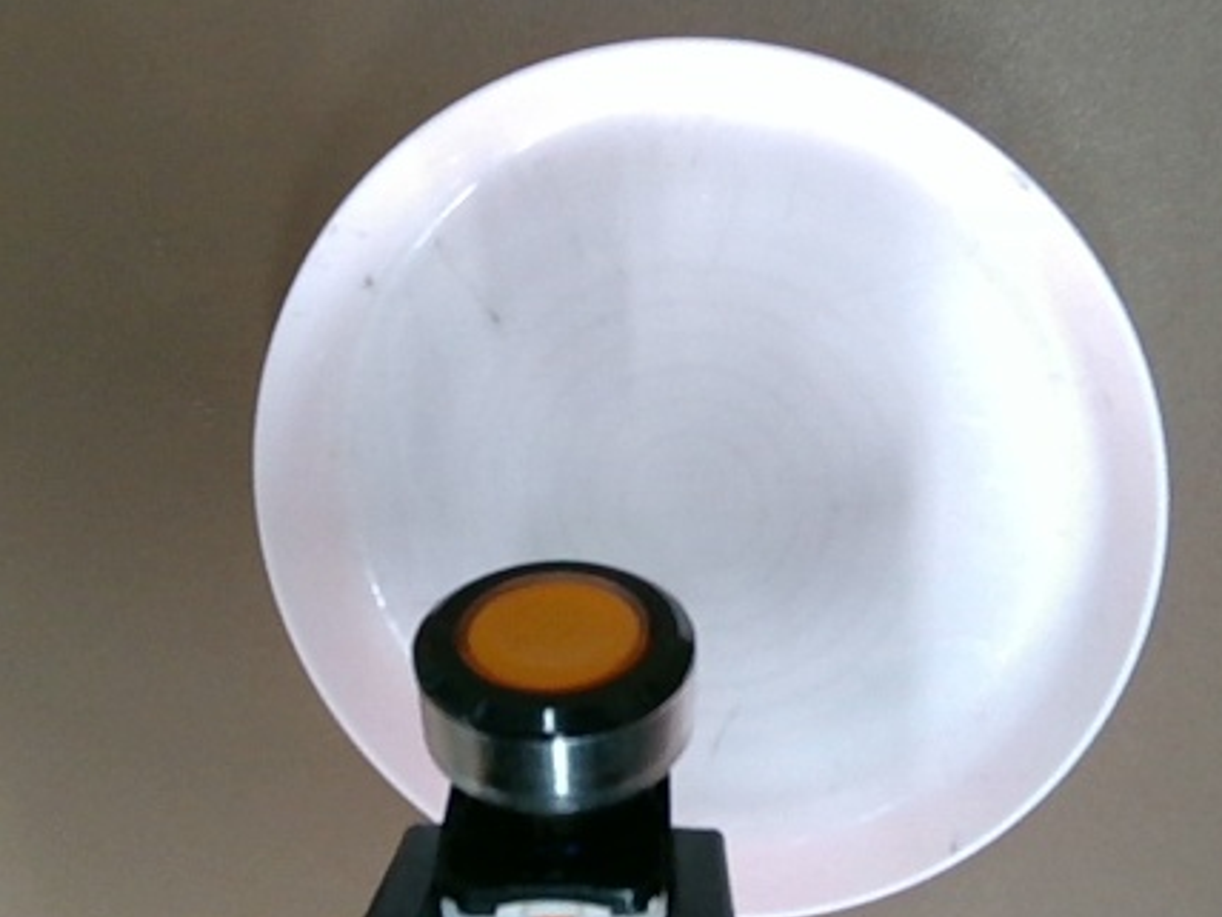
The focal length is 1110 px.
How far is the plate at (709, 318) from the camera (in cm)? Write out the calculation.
Actual size ≈ 18.3 cm
Edges: (278, 320), (1151, 609)
Size in the image = √((1151 - 278)² + (609 - 320)²) = 920 px
Depth = focal length × actual size / size in the image = 1110 × 18.3 / 920 = 22.1 cm
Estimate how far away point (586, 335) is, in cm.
23.0
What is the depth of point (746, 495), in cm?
23.4
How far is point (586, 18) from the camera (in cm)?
21.5
